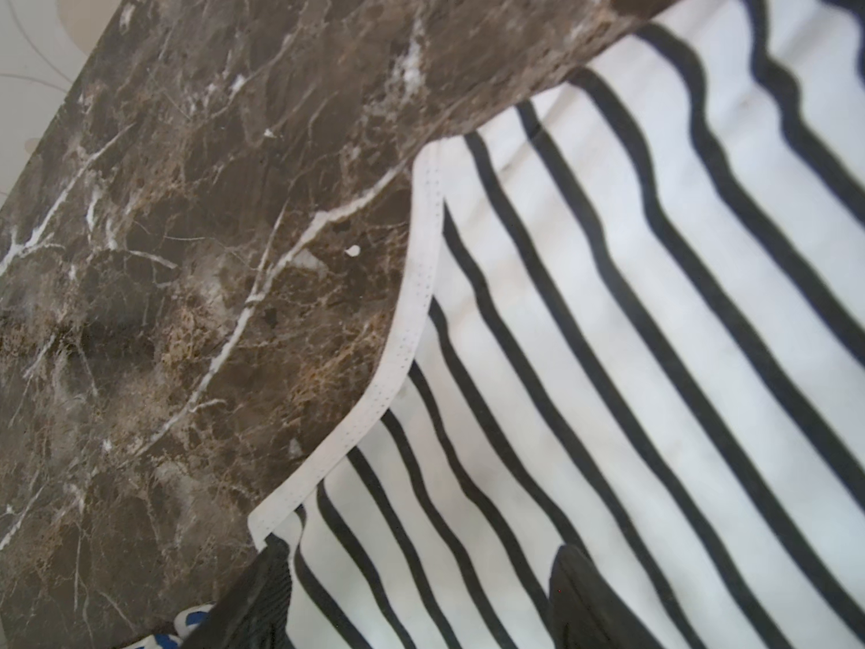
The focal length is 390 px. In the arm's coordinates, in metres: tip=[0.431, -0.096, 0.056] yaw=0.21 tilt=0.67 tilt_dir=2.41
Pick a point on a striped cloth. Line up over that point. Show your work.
Striped cloth: at (675, 381)
Going straight down, the gripper lands at: (473, 507)
Gap right in the picture ≈ 0.061 m
Gap up in the picture ≈ 0.042 m
Picture right, in the arm's axes = (cos(yaw), sin(yaw)) = (cos(0.21), sin(0.21)) = (0.978, 0.208)
Picture up, in the arm's axes = (-sin(yaw), cos(yaw)) = (-0.208, 0.978)
Move = gap right × picture right + gap up × picture up = 0.061 × (0.978, 0.208) + 0.042 × (-0.208, 0.978) = (0.051, 0.054) m
Goal = tip + move = (0.431, -0.096) + (0.051, 0.054) = (0.482, -0.042) m
Length of the move = √(0.051² + 0.054²) = 0.074 m
Lined up already (within 0.02 m)? 0.074 ≥ 0.02, so no
